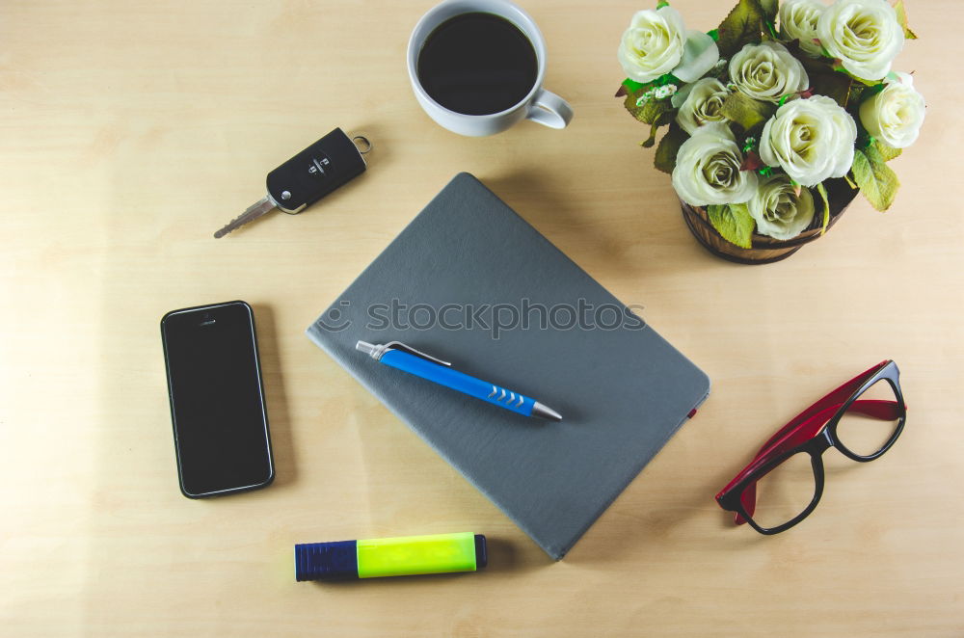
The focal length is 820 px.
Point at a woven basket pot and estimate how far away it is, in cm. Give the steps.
Position in the image: (763, 241)
Edges: (701, 243), (849, 204)
Size in pixels = √((849 - 701)² + (243 - 204)²) = 153 px
Real size ≈ 9.6 cm
Distance = focal length · real size / size in pixels = 820 · 9.6 / 153 = 51.5 cm
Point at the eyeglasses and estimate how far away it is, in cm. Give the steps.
Position in the image: (807, 443)
Edges: (736, 518), (899, 380)
Size in pixels = √((899 - 736)² + (518 - 380)²) = 214 px
Real size ≈ 13.9 cm
Distance = focal length · real size / size in pixels = 820 · 13.9 / 214 = 53.3 cm
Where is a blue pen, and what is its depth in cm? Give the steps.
Position in the image: (453, 378)
Edges: (359, 341), (561, 418)
Size in pixels = √((561 - 359)² + (418 - 341)²) = 216 px
Real size ≈ 13.4 cm
Distance = focal length · real size / size in pixels = 820 · 13.4 / 216 = 50.9 cm
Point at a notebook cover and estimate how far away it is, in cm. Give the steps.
Position in the image: (523, 358)
Edges: (388, 248), (636, 473)
Size in pixels = √((636 - 388)² + (473 - 248)²) = 335 px
Real size ≈ 21.5 cm
Distance = focal length · real size / size in pixels = 820 · 21.5 / 335 = 52.6 cm
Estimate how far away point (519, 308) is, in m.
0.534
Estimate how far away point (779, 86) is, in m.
0.410
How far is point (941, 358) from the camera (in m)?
0.541
